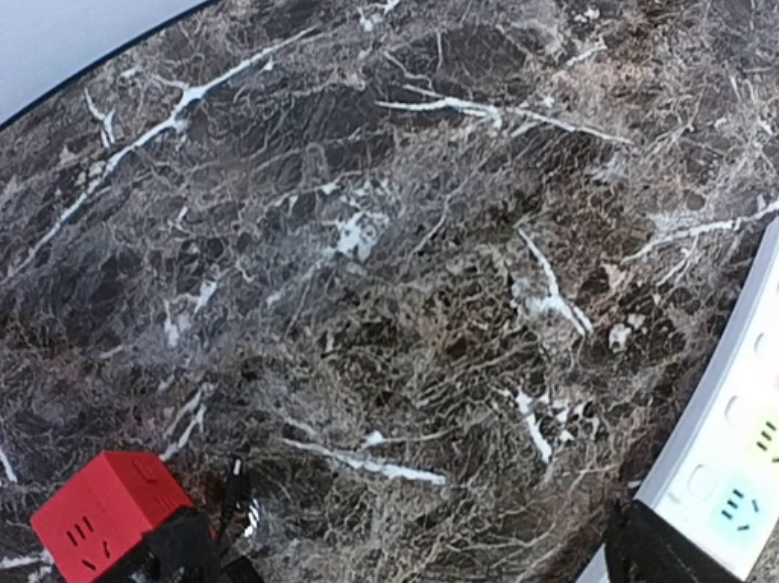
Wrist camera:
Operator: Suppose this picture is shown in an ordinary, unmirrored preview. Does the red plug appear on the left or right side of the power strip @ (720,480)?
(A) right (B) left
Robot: (B) left
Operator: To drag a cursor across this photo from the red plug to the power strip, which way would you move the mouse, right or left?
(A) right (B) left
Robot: (A) right
